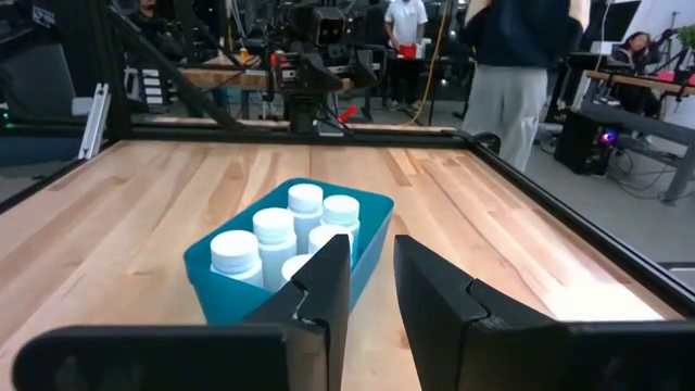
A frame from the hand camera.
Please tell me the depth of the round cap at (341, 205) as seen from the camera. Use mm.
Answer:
I'd estimate 292 millimeters.
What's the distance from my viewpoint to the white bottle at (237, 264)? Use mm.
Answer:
262 millimeters.
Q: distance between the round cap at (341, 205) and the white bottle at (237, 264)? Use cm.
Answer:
9.3 centimeters or so.
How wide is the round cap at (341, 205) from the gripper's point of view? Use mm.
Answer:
My estimate is 28 millimeters.
